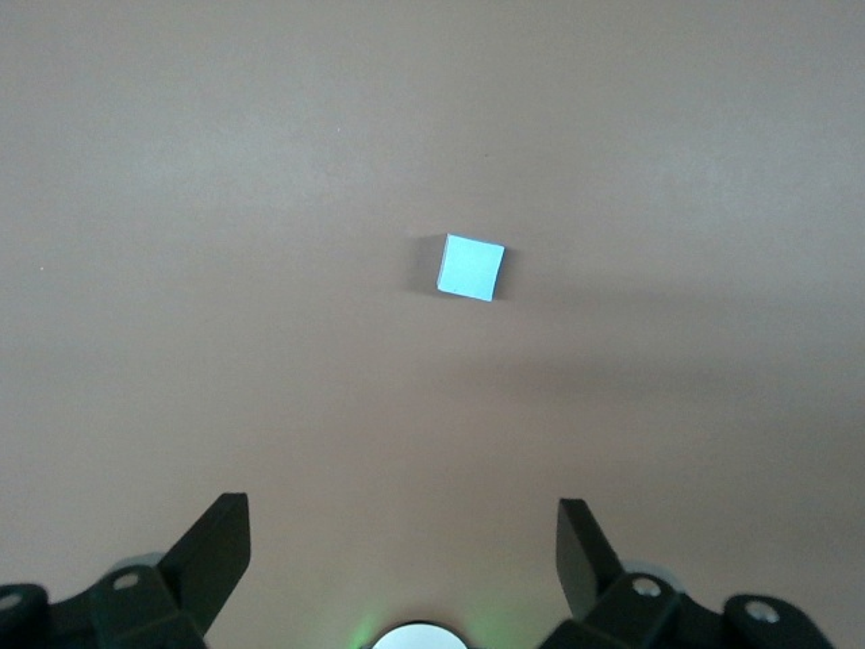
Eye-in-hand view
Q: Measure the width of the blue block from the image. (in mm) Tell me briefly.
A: Approximately 59 mm.
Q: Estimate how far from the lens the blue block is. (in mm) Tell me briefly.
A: Maybe 556 mm.
